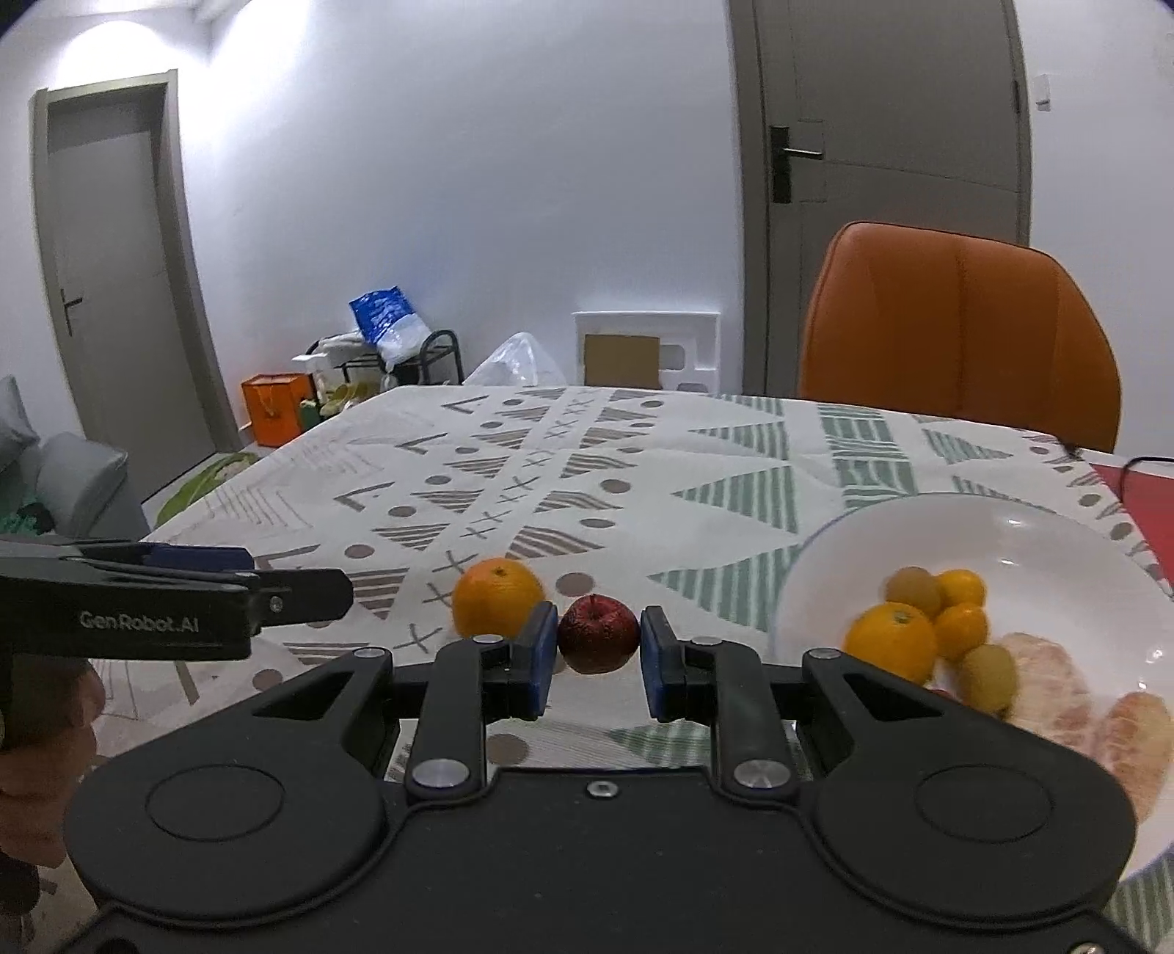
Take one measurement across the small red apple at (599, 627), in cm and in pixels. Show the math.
Physical span ≈ 1.9 cm
Endpoints: (599, 594), (599, 674)
Apparent span = 674 − 594 = 80 px
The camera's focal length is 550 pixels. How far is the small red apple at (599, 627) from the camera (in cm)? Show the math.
Depth = focal length × physical span / apparent span = 550 × 1.9 / 80 = 13.1 cm
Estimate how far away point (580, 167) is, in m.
1.48
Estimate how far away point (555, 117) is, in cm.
141.8
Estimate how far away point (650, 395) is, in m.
0.48
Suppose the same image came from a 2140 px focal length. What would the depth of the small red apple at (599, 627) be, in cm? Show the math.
Depth = focal length × physical span / apparent span = 2140 × 1.9 / 80 = 50.8 cm
